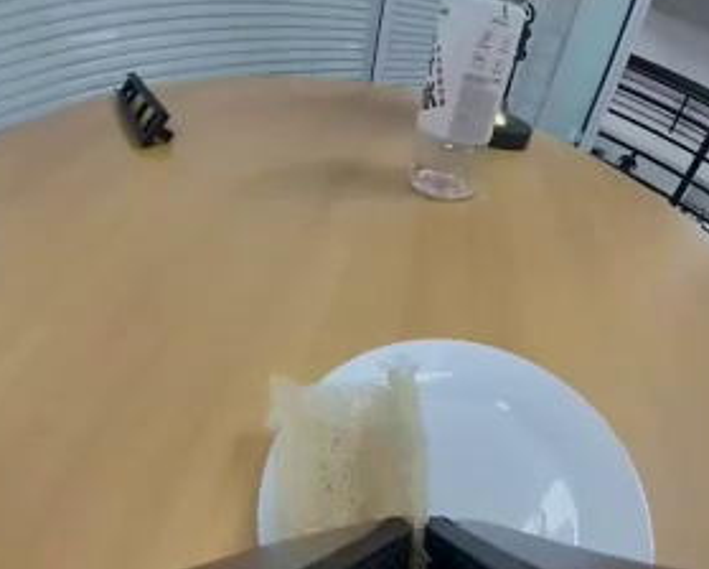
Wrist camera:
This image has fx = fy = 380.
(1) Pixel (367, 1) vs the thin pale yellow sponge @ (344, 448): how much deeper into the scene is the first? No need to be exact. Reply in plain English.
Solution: Estimated 66 centimeters.
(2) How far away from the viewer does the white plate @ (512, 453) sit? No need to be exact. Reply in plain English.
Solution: About 14 centimeters from the camera.
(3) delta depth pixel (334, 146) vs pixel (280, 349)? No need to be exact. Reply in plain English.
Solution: It's 21 centimeters deeper.
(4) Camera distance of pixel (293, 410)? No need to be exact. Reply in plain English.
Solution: Depth: 14 centimeters.
